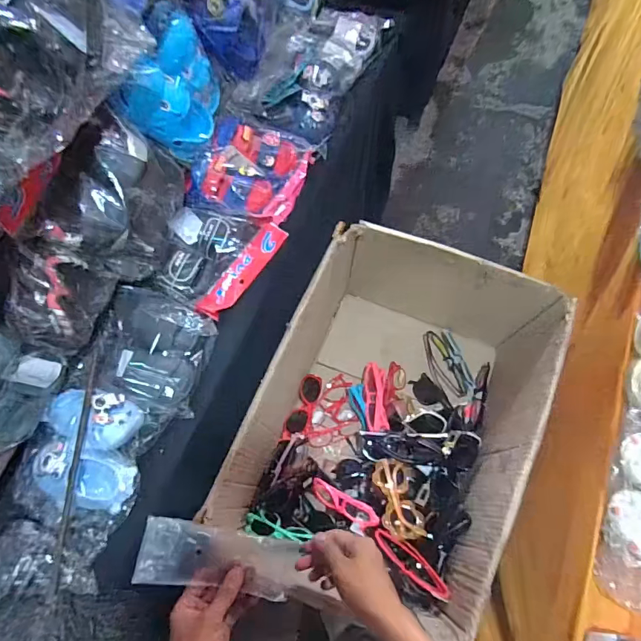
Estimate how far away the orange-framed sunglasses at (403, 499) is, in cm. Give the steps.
Endpoints: (390, 459), (409, 540)
Physical span ≈ 13.1 cm
Apparent span = √((409 - 390)² + (540 - 459)²) = 83 px
Focal length ≈ 450 px
Depth = focal length × physical span / apparent span = 450 × 13.1 / 83 = 71.0 cm
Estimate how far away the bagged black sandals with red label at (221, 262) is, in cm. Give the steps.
Endpoints: (274, 223), (209, 317)
Physical span ≈ 18.7 cm
Apparent span = √((274 - 209)² + (317 - 223)²) = 114 px
Depth = focal length × physical span / apparent span = 450 × 18.7 / 114 = 73.8 cm
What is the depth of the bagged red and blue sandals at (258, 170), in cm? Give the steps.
Endpoints: (202, 154), (301, 191)
Physical span ≈ 18.2 cm
Apparent span = √((301 - 202)² + (191 - 154)²) = 106 px
Depth = focal length × physical span / apparent span = 450 × 18.2 / 106 = 77.3 cm
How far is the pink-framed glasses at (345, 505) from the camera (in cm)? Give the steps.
Endpoints: (311, 487), (378, 525)
Physical span ≈ 12.5 cm
Apparent span = √((378 - 311)² + (525 - 487)²) = 77 px
Depth = focal length × physical span / apparent span = 450 × 12.5 / 77 = 73.1 cm
